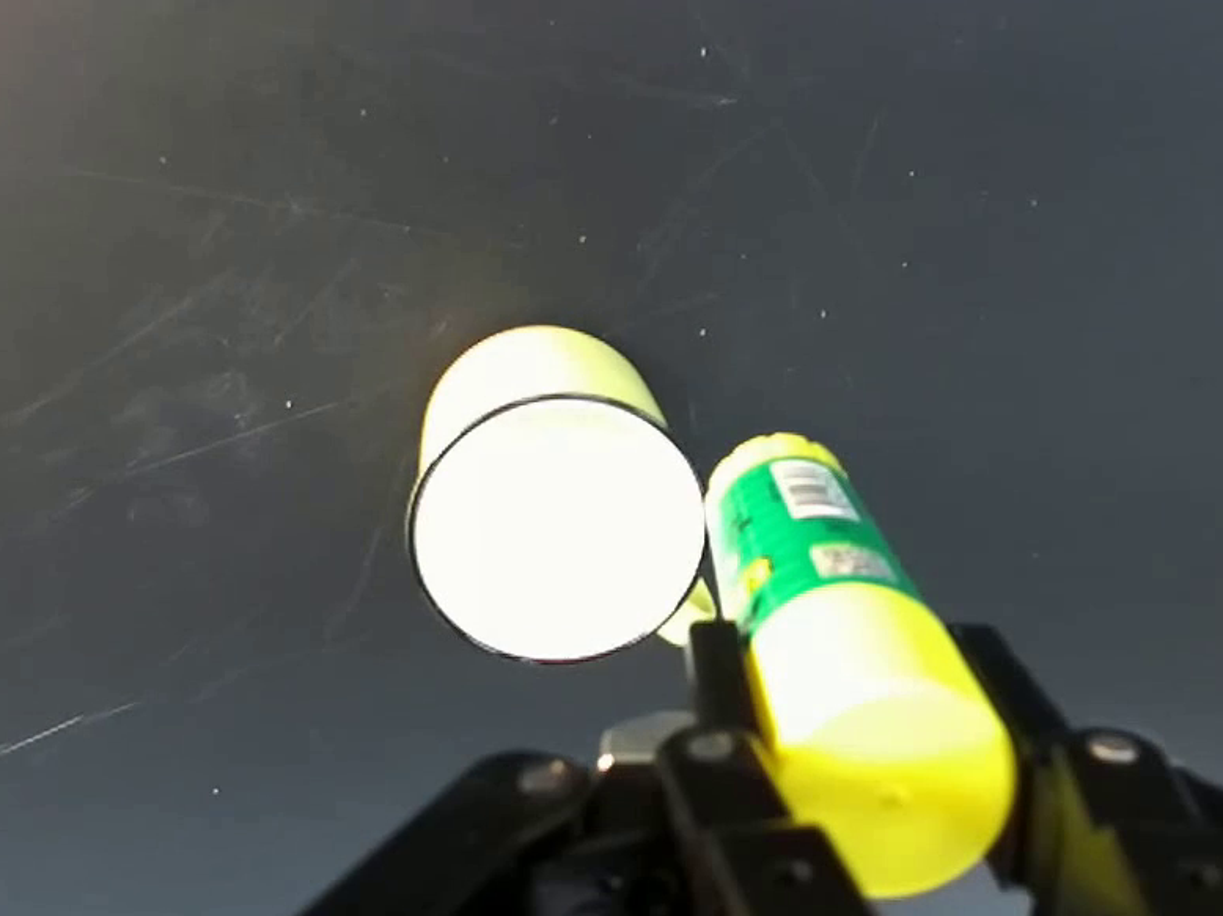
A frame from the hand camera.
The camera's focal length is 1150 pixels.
Q: Is the mug more than 0.04 meters wide, edge to edge? Return a boolean.
A: True
Q: how far away is the mug from the camera in this shot
Roughly is fine. Tell me briefly.
A: It's about 0.36 meters away.
Q: In this picture, how far from the camera is the glue stick? Roughly is fine. Tell me briefly.
A: It's about 0.17 meters away.
